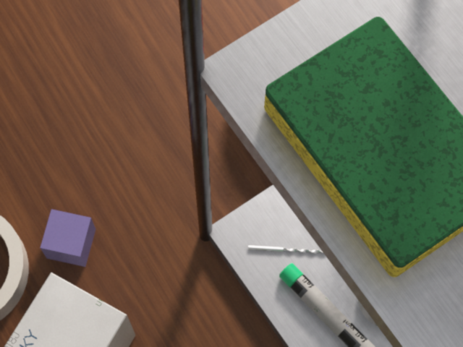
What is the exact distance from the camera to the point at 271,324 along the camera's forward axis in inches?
32.80

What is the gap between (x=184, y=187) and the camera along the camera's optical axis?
87.9 cm

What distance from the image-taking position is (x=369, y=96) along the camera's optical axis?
530 millimetres

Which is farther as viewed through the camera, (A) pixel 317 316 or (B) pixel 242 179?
(B) pixel 242 179

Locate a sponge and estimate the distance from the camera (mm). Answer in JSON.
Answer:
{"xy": [377, 142], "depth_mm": 522}

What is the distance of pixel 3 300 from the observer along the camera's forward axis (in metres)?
0.824

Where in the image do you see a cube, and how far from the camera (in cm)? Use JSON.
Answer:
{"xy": [68, 238], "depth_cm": 83.2}

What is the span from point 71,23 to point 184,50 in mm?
413

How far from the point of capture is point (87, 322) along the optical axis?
763mm

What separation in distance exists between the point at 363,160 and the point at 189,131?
1.280 feet

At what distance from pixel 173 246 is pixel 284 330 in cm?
11.3

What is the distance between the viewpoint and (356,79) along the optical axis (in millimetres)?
533

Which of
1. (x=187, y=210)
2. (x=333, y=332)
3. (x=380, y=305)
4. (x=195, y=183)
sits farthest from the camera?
(x=187, y=210)

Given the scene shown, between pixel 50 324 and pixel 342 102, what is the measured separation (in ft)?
1.078

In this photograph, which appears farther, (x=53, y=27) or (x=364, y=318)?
(x=53, y=27)

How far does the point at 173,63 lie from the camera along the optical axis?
3.005ft

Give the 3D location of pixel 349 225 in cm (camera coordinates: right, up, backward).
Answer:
(5.9, -2.6, -53.5)

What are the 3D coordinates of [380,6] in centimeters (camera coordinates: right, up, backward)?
(7.9, 8.9, -57.4)

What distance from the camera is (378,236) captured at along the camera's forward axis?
1.662 ft
